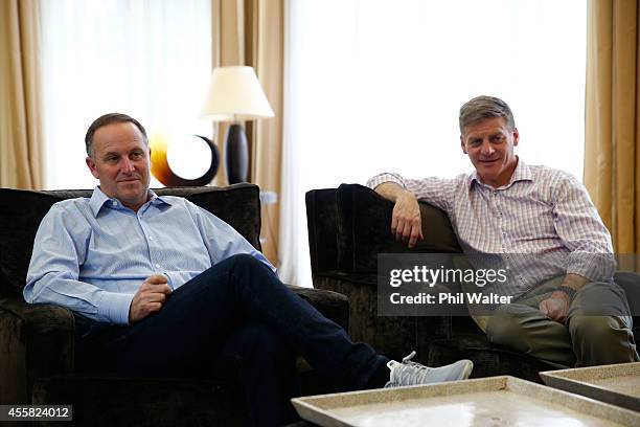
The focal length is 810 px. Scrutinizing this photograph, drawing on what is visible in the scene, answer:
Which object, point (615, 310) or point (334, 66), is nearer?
point (615, 310)

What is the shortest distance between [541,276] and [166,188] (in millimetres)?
1228

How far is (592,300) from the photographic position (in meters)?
2.26

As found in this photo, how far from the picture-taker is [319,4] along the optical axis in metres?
5.16

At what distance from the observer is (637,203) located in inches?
151

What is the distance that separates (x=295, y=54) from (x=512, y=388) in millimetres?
3989

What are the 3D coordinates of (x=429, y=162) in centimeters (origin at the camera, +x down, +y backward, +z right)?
(-29, -468, 64)

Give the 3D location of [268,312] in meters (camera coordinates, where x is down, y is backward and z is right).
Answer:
(0.24, -1.95, -0.13)

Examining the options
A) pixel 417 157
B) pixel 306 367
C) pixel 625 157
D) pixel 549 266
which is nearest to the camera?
pixel 306 367

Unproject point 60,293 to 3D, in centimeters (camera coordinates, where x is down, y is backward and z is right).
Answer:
(20, -203, -65)

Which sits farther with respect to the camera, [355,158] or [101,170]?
[355,158]

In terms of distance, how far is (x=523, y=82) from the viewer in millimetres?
4250

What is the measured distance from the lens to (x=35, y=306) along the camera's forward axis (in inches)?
77.5

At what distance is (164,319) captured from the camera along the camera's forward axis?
6.43 feet

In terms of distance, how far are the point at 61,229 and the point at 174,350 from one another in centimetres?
51

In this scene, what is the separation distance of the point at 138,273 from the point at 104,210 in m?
0.24

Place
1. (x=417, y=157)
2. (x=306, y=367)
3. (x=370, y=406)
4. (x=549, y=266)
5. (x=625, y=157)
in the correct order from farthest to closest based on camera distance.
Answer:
(x=417, y=157) > (x=625, y=157) > (x=549, y=266) > (x=306, y=367) > (x=370, y=406)

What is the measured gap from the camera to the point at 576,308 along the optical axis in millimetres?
2254

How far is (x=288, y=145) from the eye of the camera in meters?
5.38

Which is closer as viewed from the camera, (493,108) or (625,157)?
(493,108)

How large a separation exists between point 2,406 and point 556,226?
1.68 metres

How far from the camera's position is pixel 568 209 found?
252cm

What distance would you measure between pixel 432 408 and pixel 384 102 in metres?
3.56
